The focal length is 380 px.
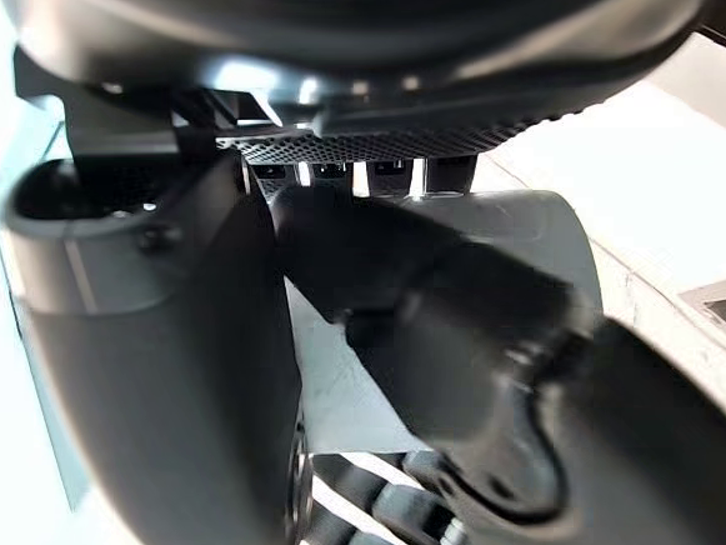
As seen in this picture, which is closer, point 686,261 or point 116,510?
point 116,510

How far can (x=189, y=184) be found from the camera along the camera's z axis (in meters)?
0.046

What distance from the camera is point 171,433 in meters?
0.050

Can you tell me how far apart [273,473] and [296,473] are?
0.010 meters

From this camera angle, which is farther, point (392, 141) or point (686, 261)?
point (686, 261)

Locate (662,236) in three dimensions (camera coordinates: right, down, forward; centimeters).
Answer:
(37.8, -4.5, 47.8)

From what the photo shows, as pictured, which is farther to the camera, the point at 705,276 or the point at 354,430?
the point at 705,276

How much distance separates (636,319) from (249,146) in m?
0.799

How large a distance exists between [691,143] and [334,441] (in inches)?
13.80

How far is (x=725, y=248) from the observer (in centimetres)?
37.9

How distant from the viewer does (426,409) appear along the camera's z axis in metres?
0.056

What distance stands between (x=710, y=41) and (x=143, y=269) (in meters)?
0.340

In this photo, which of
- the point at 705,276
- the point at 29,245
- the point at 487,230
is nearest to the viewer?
the point at 29,245

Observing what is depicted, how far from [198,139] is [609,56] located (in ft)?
0.177

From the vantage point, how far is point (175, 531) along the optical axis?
55 mm

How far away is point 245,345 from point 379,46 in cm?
4.3

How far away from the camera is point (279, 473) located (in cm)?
6.4

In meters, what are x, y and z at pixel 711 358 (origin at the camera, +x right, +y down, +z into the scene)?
(0.569, 0.140, 0.616)

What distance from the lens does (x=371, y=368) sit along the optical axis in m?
0.062

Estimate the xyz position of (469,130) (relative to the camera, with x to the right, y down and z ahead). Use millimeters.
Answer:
(19, -25, 67)

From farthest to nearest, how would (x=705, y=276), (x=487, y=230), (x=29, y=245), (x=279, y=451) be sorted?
(x=705, y=276)
(x=487, y=230)
(x=279, y=451)
(x=29, y=245)

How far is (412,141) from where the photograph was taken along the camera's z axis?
0.249 ft

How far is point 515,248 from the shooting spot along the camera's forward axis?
3.36 inches
